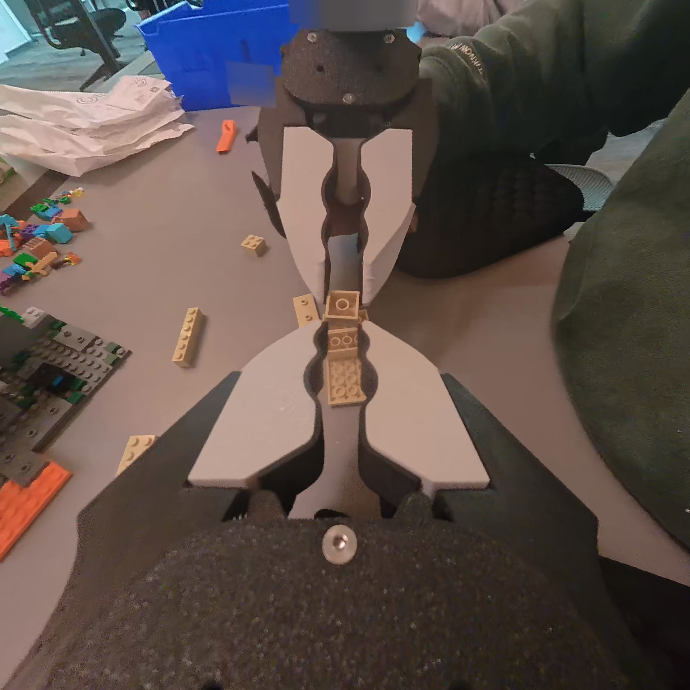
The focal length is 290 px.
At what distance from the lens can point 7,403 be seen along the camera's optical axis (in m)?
0.202

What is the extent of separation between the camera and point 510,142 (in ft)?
0.894

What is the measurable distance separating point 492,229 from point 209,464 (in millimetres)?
255

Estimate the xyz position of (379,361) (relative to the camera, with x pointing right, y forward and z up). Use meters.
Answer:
(0.012, 0.100, -0.006)

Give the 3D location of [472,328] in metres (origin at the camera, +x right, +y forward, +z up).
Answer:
(0.092, 0.209, 0.012)

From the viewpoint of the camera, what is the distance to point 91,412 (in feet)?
0.654

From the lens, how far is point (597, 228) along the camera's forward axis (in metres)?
0.188

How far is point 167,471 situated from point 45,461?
18.8 cm

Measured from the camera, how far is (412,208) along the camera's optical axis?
5.76 inches

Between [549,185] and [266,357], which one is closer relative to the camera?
[266,357]

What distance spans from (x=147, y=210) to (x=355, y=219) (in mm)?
272

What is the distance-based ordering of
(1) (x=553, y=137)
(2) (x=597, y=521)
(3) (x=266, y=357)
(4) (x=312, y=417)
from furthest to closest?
1. (1) (x=553, y=137)
2. (2) (x=597, y=521)
3. (3) (x=266, y=357)
4. (4) (x=312, y=417)

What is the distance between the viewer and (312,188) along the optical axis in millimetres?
146

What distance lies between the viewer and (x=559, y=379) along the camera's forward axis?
7.21 inches

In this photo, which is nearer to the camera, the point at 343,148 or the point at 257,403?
the point at 257,403

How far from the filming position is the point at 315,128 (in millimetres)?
155

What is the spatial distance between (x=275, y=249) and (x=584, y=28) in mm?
295

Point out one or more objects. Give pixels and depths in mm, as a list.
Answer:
- orange plate (26, 504): 167 mm
- grey table (149, 261): 280 mm
- grey-green build (56, 373): 196 mm
- tan brick assembly (345, 373): 195 mm
- small tan brick (341, 306): 144 mm
- green sleeve (523, 74): 230 mm
